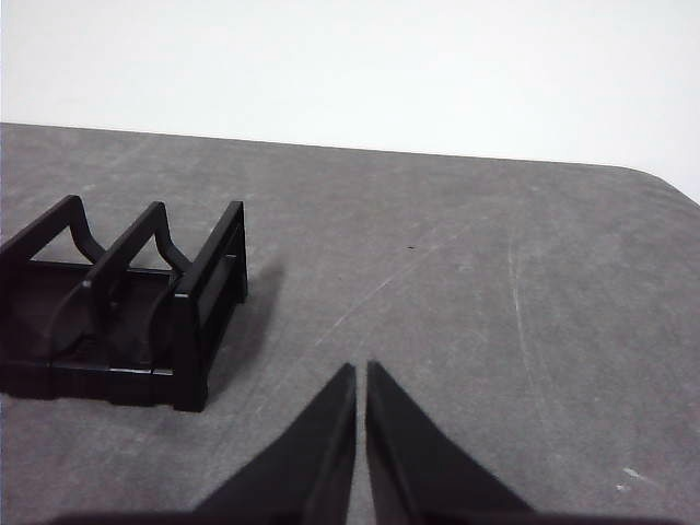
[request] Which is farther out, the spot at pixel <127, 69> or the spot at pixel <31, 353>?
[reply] Comparing how far the spot at pixel <127, 69> and the spot at pixel <31, 353> are from the camera, the farther is the spot at pixel <127, 69>.
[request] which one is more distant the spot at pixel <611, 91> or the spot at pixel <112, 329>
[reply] In terms of distance to the camera, between the spot at pixel <611, 91> and the spot at pixel <112, 329> the larger belongs to the spot at pixel <611, 91>.
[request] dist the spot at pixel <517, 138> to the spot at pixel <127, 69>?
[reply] The distance from the spot at pixel <517, 138> to the spot at pixel <127, 69> is 0.545 m.
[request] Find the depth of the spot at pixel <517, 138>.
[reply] The spot at pixel <517, 138> lies at roughly 0.701 m from the camera.
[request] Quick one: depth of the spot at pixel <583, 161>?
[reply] The depth of the spot at pixel <583, 161> is 0.714 m.
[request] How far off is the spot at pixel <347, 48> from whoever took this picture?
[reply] Seen from the camera, the spot at pixel <347, 48> lies at a depth of 0.649 m.
